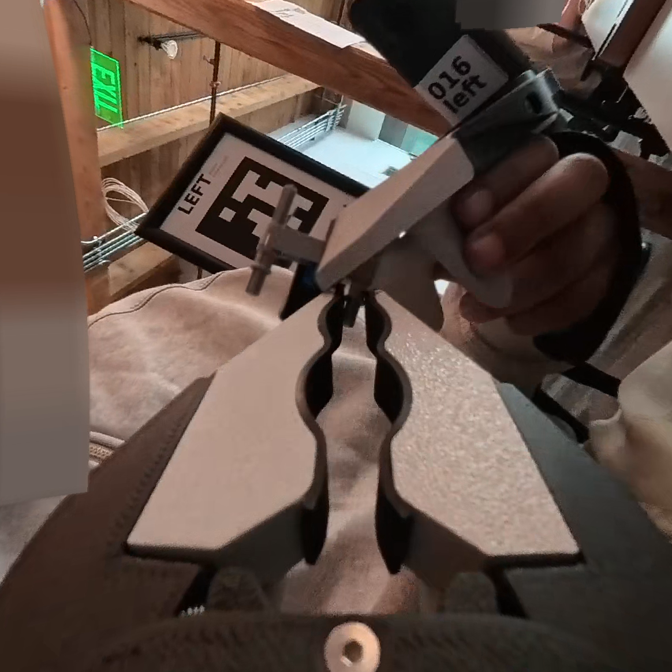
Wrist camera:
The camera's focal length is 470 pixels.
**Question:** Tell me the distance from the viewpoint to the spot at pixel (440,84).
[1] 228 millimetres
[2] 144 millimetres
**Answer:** 1

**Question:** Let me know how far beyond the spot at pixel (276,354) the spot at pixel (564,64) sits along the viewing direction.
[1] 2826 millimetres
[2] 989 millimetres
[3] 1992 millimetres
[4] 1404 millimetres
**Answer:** 4

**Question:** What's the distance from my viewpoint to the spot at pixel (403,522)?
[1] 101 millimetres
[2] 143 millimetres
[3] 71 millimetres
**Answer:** 3

